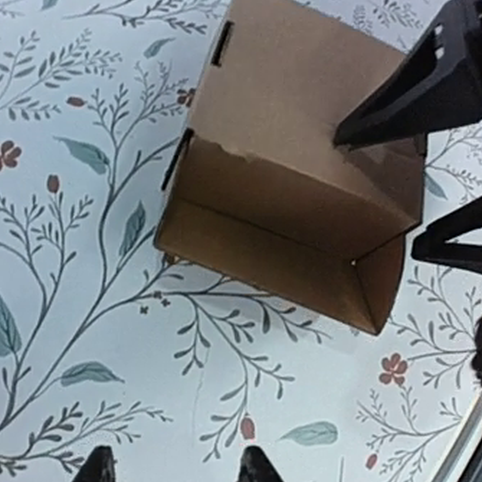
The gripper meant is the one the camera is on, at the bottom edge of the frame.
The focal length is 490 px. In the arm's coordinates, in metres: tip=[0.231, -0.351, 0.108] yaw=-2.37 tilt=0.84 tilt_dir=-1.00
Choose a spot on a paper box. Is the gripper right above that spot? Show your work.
Paper box: at (297, 153)
Spot straight below the gripper: (121, 435)
Error right in the image ≈ 0.062 m
Error up in the image ≈ 0.113 m
Image right, in the arm's axes = (cos(yaw), sin(yaw)) = (cos(-2.37), sin(-2.37)) = (-0.717, -0.697)
Image up, in the arm's axes = (-sin(yaw), cos(yaw)) = (0.697, -0.717)
Move = error right × image right + error up × image up = 0.062 × (-0.717, -0.697) + 0.113 × (0.697, -0.717) = (0.034, -0.124) m
New position = tip + move = (0.231, -0.351) + (0.034, -0.124) = (0.265, -0.475) m
Length of the move = √(0.034² + (-0.124)²) = 0.129 m
Lined up (within 0.02 m)? 0.129 ≥ 0.02, so no
